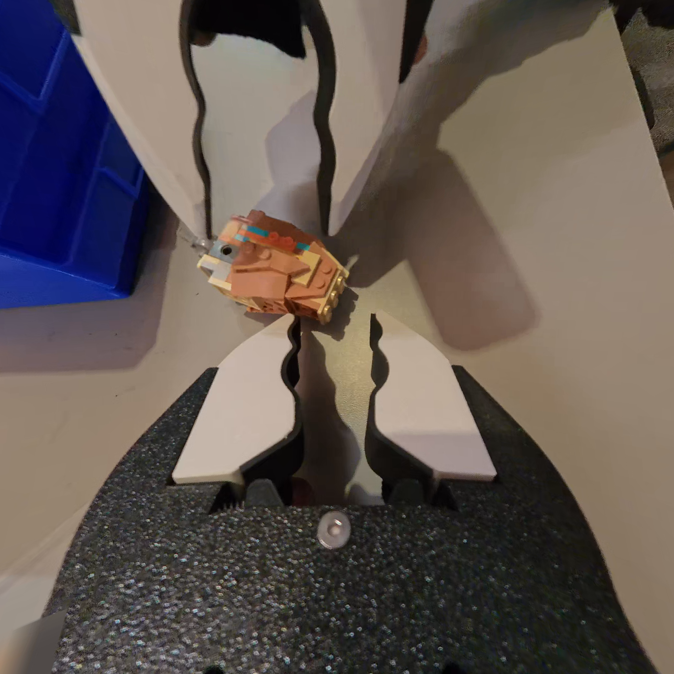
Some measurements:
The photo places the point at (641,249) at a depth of 13.6 cm.
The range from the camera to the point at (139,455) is 6.6 cm.
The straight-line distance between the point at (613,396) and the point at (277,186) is 21.5 cm.
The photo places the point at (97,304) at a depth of 19.3 cm.
